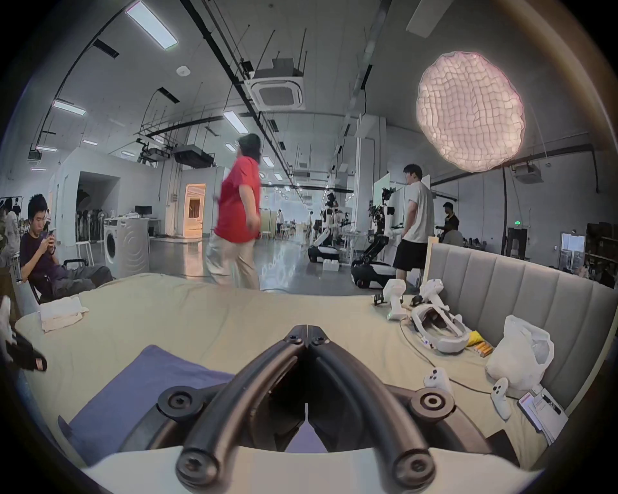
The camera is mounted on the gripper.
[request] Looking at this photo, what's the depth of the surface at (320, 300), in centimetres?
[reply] 95.1 centimetres.
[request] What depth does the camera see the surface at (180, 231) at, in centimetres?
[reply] 619.0 centimetres.
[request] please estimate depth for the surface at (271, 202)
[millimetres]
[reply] 6990 millimetres.
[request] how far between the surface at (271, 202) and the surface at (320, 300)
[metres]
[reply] 6.559 metres.
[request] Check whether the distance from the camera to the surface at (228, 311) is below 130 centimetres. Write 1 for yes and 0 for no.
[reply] 1
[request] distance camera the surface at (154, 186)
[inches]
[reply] 209.6 inches.
